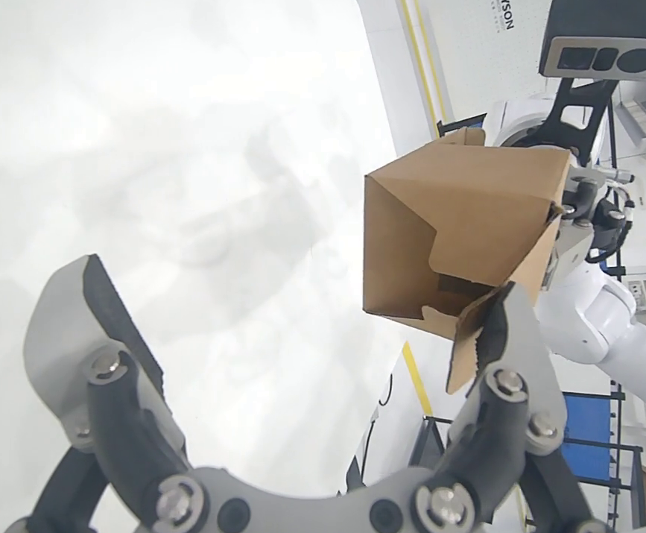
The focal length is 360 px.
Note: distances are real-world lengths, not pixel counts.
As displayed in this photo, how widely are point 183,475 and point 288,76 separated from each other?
0.445 metres

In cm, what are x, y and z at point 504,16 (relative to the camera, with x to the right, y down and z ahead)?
(118.8, -162.8, 225.8)

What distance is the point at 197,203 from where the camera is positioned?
1.000 ft

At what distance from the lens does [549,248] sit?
0.464 ft

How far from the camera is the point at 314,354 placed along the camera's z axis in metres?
0.439

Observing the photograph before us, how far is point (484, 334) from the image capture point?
0.109m

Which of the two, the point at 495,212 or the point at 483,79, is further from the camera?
the point at 483,79

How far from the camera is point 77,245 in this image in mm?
223

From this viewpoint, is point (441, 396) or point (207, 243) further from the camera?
point (441, 396)

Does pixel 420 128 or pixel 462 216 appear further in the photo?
pixel 420 128

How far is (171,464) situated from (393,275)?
13.7cm

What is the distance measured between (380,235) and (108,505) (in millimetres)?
251

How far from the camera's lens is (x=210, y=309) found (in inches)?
12.25

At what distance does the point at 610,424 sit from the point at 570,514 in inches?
162.36

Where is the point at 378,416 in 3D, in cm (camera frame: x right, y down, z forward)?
(26.3, 71.5, 170.2)

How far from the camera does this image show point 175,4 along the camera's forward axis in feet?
0.960

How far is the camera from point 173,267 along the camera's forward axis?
28.2 centimetres

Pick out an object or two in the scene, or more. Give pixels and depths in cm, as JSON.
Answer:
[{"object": "carton", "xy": [456, 225], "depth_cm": 14.6}]
